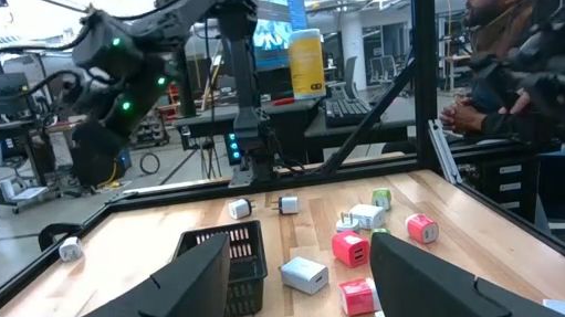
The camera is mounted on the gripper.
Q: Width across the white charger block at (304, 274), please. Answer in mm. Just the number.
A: 35
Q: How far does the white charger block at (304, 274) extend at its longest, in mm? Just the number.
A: 54
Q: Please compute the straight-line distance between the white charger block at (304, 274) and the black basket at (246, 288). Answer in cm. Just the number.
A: 7.3
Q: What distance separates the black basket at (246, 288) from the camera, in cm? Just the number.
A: 39.1
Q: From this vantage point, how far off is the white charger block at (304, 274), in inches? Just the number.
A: 16.5
